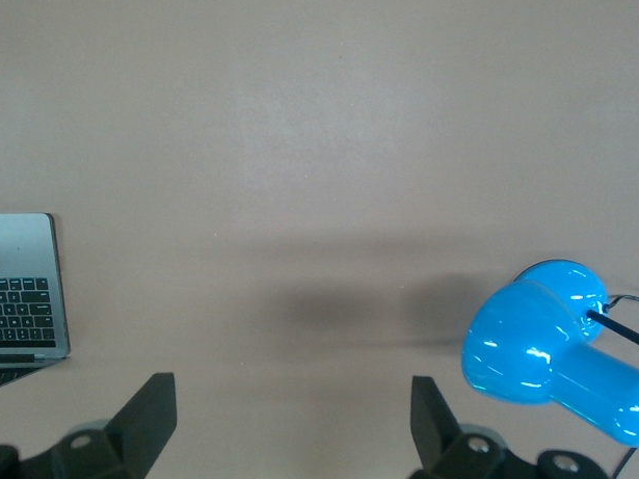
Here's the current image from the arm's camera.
Which is farther away in this picture, pixel (x=479, y=460) or pixel (x=600, y=161)?
a. pixel (x=600, y=161)
b. pixel (x=479, y=460)
a. pixel (x=600, y=161)

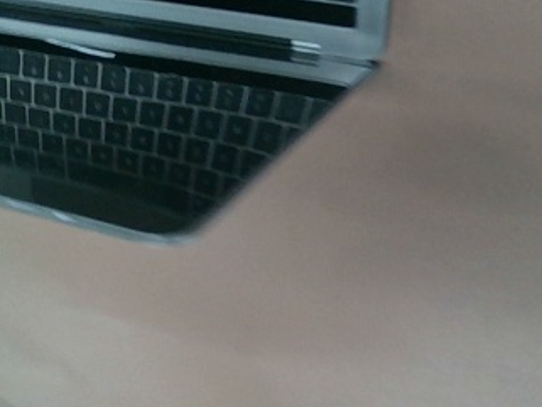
Which is farther away in this picture, pixel (x=455, y=105) or pixel (x=14, y=83)?
a. pixel (x=455, y=105)
b. pixel (x=14, y=83)
a. pixel (x=455, y=105)

